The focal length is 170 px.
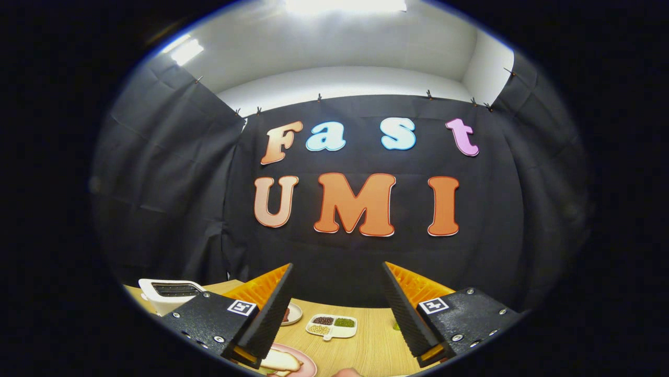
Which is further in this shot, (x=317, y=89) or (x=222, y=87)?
(x=222, y=87)

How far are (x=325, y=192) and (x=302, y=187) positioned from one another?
0.149 m

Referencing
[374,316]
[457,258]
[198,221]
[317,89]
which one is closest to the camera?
[374,316]

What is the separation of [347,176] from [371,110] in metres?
0.525

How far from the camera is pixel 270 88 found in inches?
59.43

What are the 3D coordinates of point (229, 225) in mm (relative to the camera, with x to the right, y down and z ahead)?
(-800, 246, 1043)

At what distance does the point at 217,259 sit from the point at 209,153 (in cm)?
91.1

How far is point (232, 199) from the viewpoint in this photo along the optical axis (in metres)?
1.093

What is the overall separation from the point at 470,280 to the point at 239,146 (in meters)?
1.898

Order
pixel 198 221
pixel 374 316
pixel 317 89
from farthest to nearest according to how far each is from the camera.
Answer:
pixel 317 89 > pixel 198 221 > pixel 374 316

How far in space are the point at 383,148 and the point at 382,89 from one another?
80.8cm

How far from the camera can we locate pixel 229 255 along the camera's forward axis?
96.9 centimetres

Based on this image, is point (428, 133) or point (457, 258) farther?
point (428, 133)

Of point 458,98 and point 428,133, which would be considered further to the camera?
point 458,98

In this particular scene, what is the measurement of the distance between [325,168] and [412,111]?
2.141ft

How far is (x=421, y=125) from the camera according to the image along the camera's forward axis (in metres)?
0.795

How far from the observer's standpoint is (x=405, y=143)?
0.800 m

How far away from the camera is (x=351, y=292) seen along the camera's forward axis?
68.8 centimetres

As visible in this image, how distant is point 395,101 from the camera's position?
2.930 feet

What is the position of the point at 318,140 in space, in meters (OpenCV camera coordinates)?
(-0.132, -0.377, 0.970)

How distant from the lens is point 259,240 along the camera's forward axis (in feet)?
3.060

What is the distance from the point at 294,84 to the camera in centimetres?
143.0

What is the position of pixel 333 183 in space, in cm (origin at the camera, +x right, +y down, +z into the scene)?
(-3.2, -6.9, 84.6)
